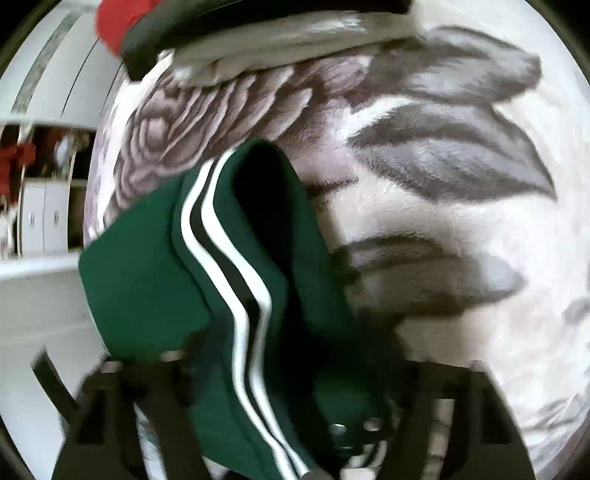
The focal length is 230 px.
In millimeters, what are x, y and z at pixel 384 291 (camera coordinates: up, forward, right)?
(-31, 166, 69)

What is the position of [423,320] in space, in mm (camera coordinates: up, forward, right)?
(-54, 152, 100)

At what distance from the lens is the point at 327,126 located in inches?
7.07

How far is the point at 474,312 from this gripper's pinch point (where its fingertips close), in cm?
13.7

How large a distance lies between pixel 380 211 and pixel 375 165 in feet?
0.122

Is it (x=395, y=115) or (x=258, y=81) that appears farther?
(x=258, y=81)

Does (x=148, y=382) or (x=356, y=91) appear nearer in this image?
(x=148, y=382)

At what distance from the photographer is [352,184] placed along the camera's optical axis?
17.3 centimetres

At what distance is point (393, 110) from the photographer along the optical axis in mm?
151

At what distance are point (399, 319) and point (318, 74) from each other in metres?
0.242

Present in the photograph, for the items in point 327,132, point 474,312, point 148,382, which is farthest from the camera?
point 327,132

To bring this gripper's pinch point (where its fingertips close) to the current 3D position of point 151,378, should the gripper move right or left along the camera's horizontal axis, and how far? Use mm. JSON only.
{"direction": "left", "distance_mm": 54}

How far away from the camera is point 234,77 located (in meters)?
0.220

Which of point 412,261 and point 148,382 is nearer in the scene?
point 148,382

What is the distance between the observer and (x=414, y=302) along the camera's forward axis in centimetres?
15.5

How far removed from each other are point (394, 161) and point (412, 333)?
0.450 feet

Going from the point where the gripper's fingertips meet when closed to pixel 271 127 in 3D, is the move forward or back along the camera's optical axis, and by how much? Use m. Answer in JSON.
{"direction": "forward", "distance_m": 0.077}

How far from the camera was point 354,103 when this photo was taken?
16.6 centimetres

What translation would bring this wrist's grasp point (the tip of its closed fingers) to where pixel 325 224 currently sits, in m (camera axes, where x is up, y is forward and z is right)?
(0.059, 0.056, 0.023)

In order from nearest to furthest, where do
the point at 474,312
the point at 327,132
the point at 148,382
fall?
the point at 148,382
the point at 474,312
the point at 327,132

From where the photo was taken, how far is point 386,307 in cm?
16.6

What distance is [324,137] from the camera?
18.2 cm

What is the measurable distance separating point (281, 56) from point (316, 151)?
0.128 meters

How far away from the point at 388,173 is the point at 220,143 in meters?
0.193

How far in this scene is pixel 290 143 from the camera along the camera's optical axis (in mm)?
197

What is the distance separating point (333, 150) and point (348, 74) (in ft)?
0.286

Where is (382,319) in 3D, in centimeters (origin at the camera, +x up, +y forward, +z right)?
(-5.5, 16.7, 7.0)
